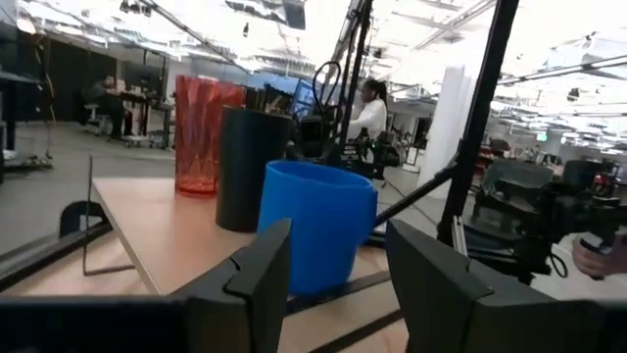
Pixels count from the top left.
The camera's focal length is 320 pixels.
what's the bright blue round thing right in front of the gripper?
It looks like a blue cup or mug.
What distance separates the mug seen at (315,226) from the camera?
0.21 m
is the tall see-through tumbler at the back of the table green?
no, it's red
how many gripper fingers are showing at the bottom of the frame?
Two gripper fingers are showing.
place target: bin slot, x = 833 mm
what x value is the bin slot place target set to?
The bin slot place target is set to x = 833 mm.
Depth estimate for point (260,63), please.
5.15 m
